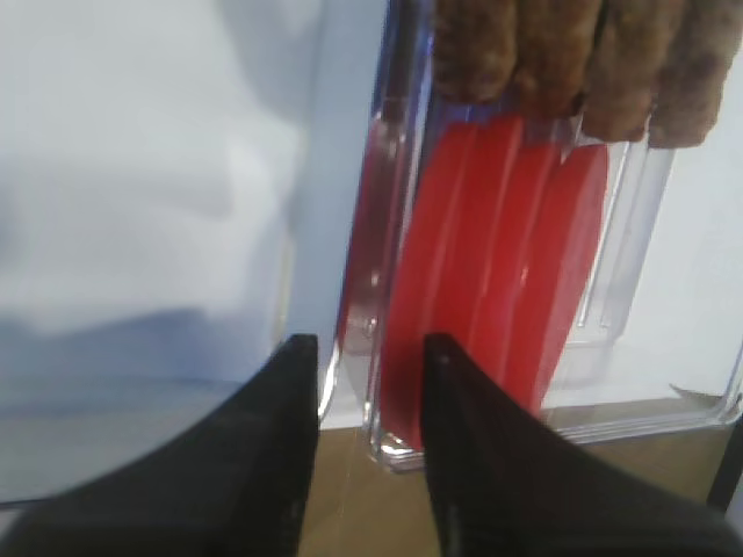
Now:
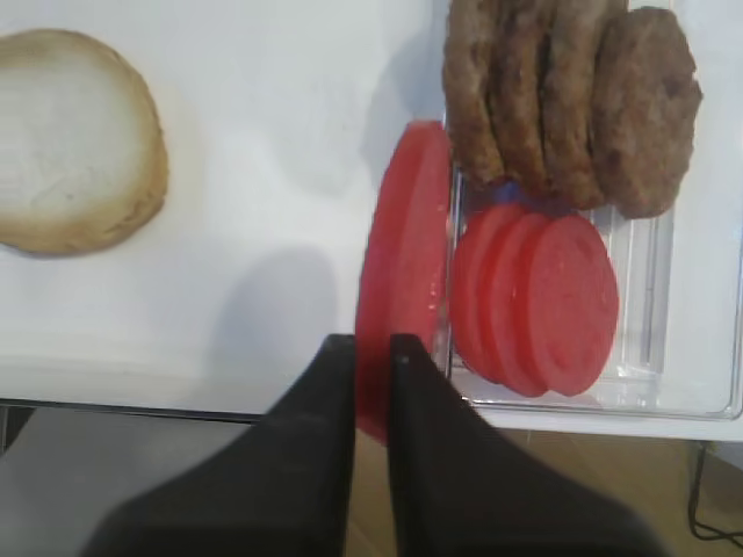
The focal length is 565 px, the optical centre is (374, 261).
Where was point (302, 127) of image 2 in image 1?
out of view
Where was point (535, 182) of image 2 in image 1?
[557, 99]
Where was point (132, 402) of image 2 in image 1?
out of view
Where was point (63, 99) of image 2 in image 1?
out of view
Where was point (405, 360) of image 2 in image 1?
on the gripper
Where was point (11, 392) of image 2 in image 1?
out of view
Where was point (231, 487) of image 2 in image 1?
on the gripper
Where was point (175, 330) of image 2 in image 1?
out of view
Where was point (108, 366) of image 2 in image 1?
out of view
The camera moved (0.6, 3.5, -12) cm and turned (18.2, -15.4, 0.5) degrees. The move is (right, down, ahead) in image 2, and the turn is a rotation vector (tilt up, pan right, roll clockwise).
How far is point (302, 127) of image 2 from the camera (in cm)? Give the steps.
Match in image 1: out of view, so can't triangulate
Depth by eye ≈ 26.7 cm
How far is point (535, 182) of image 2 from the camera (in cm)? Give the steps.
Match in image 1: (557, 99)
Lens distortion: small
Without the rotation = (557, 99) rotated by (-18.2, 15.4, -0.5) degrees = (733, 272)
Shift in x = 733 - 535 = 198 px
Pixels from centre = 733 - 374 = 359 px
Depth = (focal length * move right - pixels from centre * move ahead) / shift = (565 * 0.6 - 359 * (-12)) / 198 = (339 - (-4308)) / 198 = 4647 / 198 = 23.5 cm
